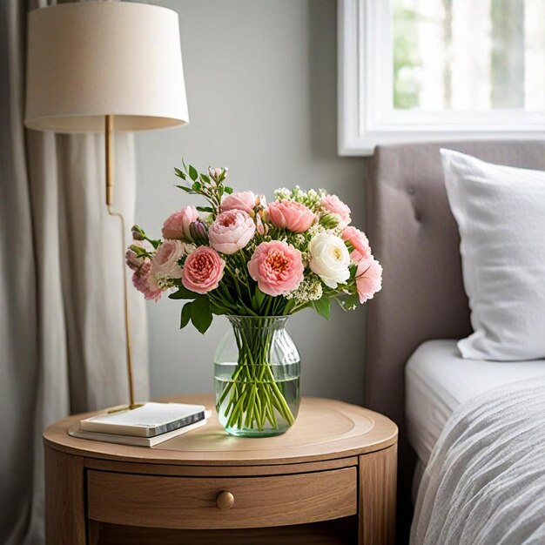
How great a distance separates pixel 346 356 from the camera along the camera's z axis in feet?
7.06

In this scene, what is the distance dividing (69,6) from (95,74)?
0.15m

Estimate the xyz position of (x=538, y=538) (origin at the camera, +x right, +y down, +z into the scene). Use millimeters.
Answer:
(298, 298, 905)

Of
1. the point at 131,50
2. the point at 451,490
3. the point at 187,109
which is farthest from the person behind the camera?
the point at 187,109

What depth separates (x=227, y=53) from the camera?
2.10 metres

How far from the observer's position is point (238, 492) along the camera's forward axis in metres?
1.38

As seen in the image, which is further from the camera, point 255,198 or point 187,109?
point 187,109

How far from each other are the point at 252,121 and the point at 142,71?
1.58ft

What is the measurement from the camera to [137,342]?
2.03 meters

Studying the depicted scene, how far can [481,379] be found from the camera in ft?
5.21

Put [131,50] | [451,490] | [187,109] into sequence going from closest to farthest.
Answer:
[451,490], [131,50], [187,109]

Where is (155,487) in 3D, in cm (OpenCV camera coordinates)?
(-20, 37, 139)

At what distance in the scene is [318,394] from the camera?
2.15 meters

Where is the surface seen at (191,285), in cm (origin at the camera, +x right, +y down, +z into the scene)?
(-13, 2, 134)

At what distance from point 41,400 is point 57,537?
1.83 ft

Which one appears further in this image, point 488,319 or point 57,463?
point 488,319

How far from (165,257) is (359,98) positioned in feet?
2.97

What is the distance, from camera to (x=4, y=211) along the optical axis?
1979 millimetres

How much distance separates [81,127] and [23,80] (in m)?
0.19

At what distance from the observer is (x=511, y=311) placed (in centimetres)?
175

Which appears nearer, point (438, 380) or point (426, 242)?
point (438, 380)

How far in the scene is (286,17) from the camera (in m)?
2.10

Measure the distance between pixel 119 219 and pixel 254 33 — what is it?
1.96 feet
